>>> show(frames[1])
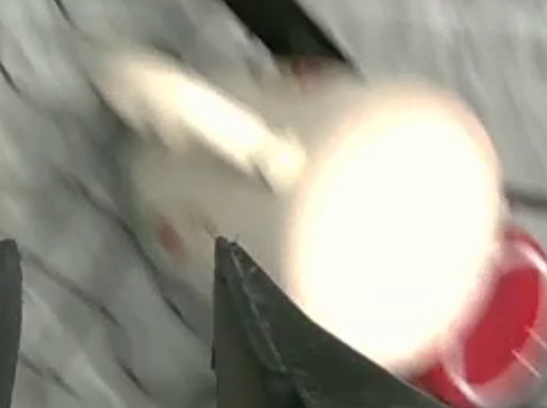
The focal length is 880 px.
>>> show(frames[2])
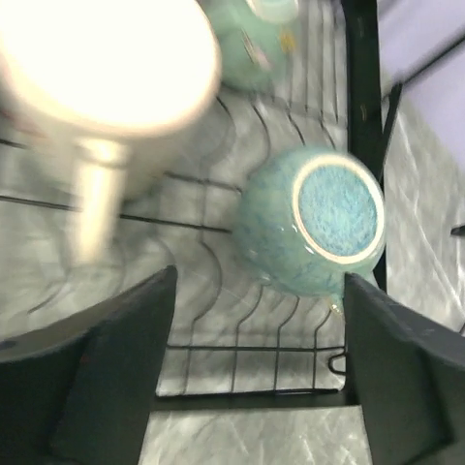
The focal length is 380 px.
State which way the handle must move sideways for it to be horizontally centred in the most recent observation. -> right
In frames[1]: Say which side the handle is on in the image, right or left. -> left
